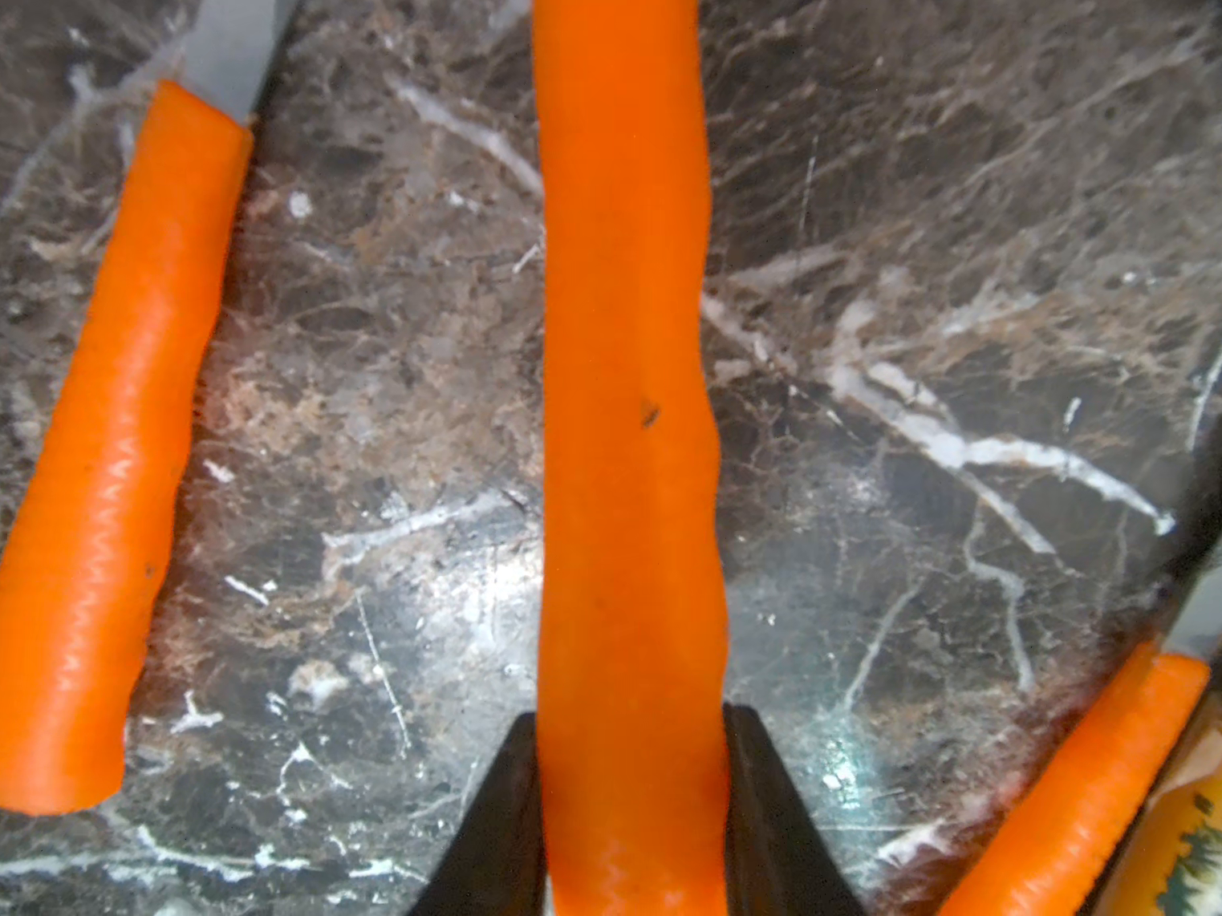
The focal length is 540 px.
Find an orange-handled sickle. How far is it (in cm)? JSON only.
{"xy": [38, 753], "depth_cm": 11.2}
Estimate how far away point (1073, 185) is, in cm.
9.5
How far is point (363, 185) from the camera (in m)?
0.098
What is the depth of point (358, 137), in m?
0.096
